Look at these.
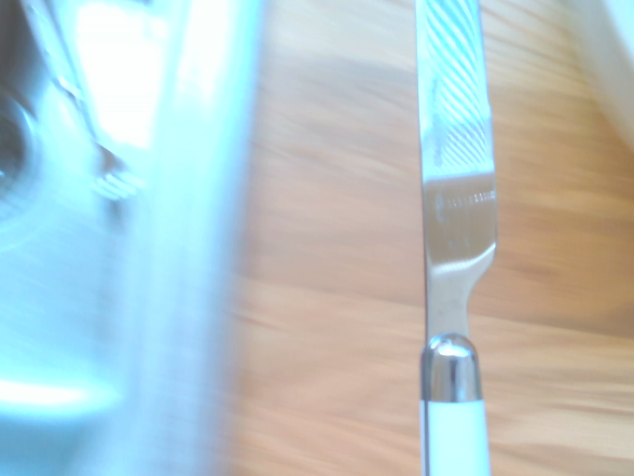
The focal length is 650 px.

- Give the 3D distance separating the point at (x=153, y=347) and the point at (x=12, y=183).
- ~89 millimetres.
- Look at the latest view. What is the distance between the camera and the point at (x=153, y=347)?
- ~265 millimetres.
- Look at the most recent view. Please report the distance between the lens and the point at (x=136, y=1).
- ~279 millimetres.
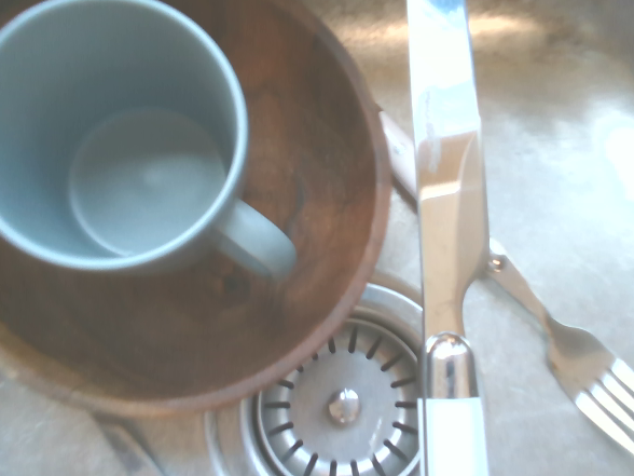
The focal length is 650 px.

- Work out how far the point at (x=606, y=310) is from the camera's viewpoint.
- ~292 millimetres.
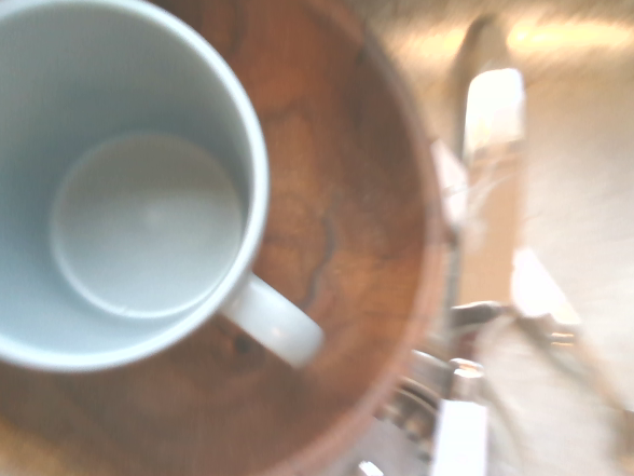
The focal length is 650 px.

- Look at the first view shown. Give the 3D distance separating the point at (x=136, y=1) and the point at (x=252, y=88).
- ~61 millimetres.
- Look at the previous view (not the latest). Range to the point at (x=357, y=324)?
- ~292 millimetres.
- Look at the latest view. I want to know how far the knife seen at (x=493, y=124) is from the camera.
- ~256 millimetres.
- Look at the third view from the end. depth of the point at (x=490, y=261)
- ~268 millimetres.
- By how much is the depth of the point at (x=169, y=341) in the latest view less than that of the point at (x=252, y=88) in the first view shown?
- 122 millimetres.
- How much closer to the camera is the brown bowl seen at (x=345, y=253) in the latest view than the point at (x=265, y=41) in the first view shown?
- 39 millimetres.
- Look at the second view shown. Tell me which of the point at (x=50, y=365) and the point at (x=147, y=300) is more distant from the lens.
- The point at (x=147, y=300).
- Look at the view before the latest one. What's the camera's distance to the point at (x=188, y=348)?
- ~264 millimetres.
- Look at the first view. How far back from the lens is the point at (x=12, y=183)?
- ~270 millimetres.
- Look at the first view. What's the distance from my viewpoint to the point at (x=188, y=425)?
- ~262 millimetres.
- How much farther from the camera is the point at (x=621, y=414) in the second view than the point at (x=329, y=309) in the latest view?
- 44 millimetres.
